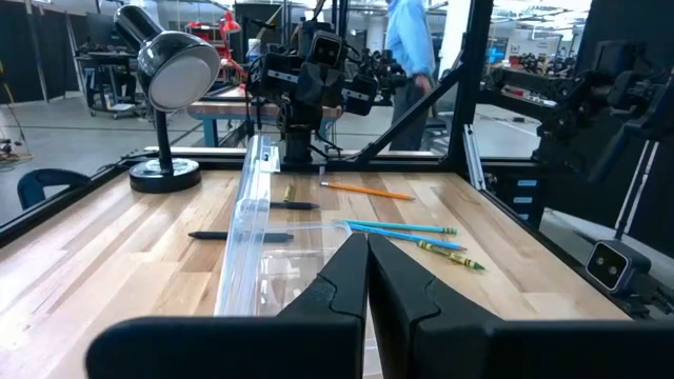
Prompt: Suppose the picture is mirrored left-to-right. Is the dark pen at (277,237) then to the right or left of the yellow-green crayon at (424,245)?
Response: right

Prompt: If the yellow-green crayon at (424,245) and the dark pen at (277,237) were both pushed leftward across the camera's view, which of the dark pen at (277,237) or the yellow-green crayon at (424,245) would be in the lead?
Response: the dark pen

